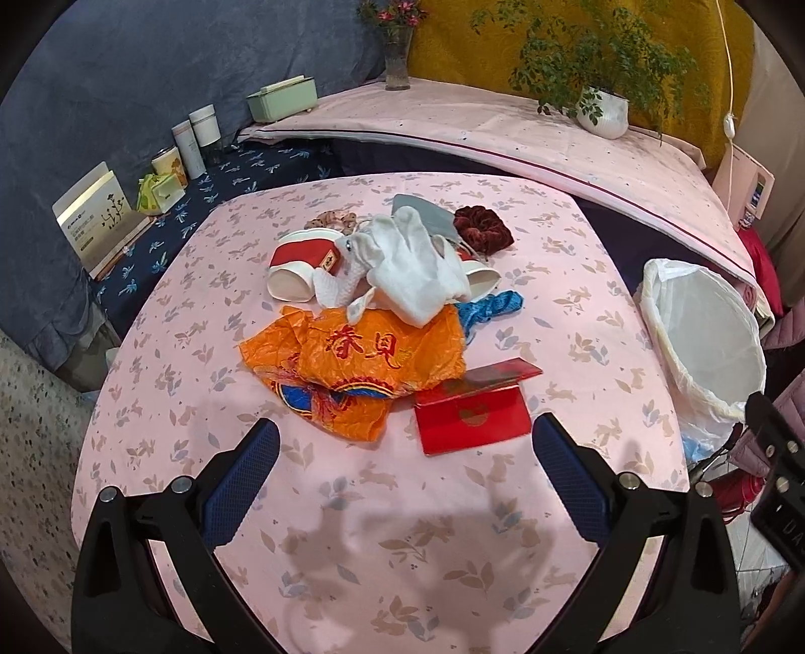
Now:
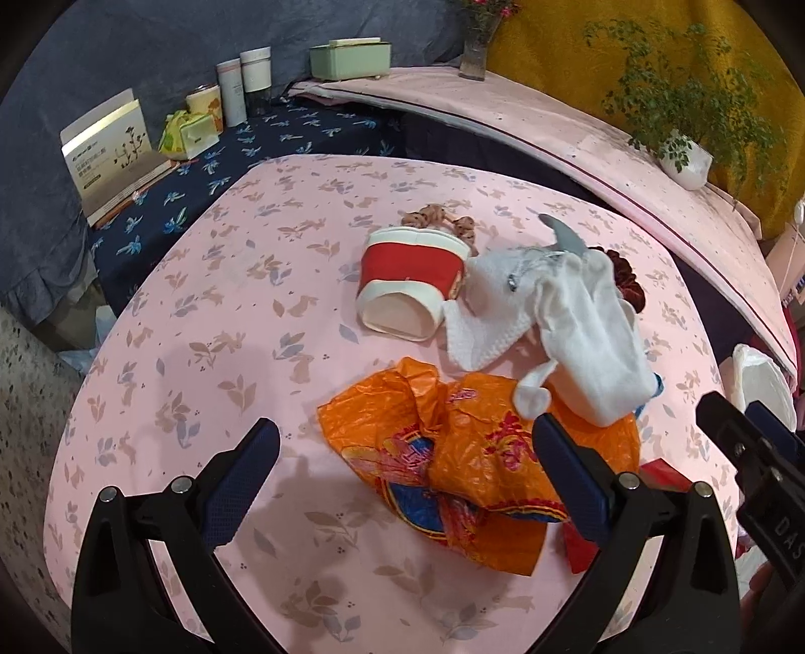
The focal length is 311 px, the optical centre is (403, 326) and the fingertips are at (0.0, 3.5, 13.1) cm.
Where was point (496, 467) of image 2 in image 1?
[332, 358]
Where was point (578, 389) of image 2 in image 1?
[393, 301]
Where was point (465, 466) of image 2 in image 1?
[312, 359]
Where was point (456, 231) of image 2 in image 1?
[343, 224]
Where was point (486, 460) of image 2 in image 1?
[325, 354]
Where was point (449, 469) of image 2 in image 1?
[304, 363]
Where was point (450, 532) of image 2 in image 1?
[316, 411]
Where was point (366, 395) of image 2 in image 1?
[266, 333]
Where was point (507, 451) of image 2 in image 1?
[339, 347]
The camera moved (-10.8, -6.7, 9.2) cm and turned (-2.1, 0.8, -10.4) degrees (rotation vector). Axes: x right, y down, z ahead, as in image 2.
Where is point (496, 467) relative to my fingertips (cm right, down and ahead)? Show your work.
Same point in image 1: (332, 358)
Lens distortion: too large to triangulate
Depth by eye ~ 14.2 cm
Right of the camera ~ 4.8 cm
Down from the camera ~ 7.2 cm
Offset = (right, down, depth) - fingertips = (4.8, 7.2, 14.2) - (0.0, 3.5, 13.1) = (4.8, 3.7, 1.1) cm
Between the fingers? no
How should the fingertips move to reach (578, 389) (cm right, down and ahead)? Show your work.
Same point in image 1: (393, 301)
Lens distortion: too large to triangulate
Depth by eye ~ 15.5 cm
Right of the camera ~ 10.0 cm
Down from the camera ~ 3.6 cm
Offset = (right, down, depth) - fingertips = (10.0, 3.6, 15.5) - (0.0, 3.5, 13.1) = (10.0, 0.1, 2.4) cm
Between the fingers? no
